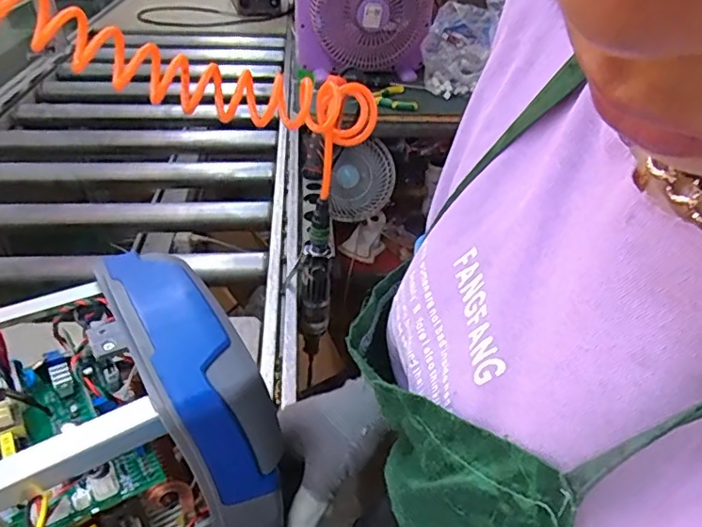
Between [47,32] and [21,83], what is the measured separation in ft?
3.092

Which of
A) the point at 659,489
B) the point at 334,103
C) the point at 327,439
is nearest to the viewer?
the point at 659,489

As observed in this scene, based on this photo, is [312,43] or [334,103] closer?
[334,103]

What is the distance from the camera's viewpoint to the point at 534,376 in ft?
0.657

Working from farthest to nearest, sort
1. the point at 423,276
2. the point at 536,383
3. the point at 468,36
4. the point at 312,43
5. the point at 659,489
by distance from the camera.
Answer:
the point at 468,36
the point at 312,43
the point at 423,276
the point at 536,383
the point at 659,489

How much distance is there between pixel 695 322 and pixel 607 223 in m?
0.044

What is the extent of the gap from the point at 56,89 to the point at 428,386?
53.45 inches

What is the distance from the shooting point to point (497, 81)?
0.293m

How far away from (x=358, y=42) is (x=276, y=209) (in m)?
0.553

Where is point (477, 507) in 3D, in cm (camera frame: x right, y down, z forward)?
(4.7, 9.1, 20.6)

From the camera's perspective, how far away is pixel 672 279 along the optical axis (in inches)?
6.25

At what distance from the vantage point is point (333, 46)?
1231 millimetres

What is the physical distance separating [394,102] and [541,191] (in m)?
1.028

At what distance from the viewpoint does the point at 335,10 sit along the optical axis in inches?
47.45

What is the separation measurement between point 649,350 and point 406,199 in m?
1.411

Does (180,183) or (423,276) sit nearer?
(423,276)

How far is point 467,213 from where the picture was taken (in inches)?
10.65

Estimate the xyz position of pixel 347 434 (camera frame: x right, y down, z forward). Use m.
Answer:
(-0.002, 0.128, 0.414)

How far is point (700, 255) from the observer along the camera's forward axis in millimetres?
153

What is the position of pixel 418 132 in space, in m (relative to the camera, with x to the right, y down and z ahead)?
(0.149, -0.290, 1.223)

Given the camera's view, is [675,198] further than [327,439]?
No

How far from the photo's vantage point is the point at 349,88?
0.622 metres

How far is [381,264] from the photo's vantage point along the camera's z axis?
1447 millimetres
